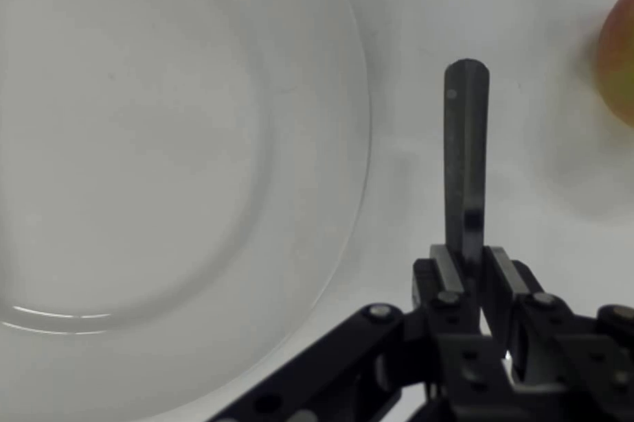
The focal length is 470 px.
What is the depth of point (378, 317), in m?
0.118
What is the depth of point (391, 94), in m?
0.213
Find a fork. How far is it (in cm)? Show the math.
Position in the image: (466, 152)
Edges: (463, 260), (467, 59)
Size in the image = √((467 − 463)² + (260 − 59)²) = 201 px
True size ≈ 6.9 cm
Distance = focal length × true size ÷ size in the image = 470 × 6.9 ÷ 201 = 16.1 cm
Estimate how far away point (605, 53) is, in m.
0.185
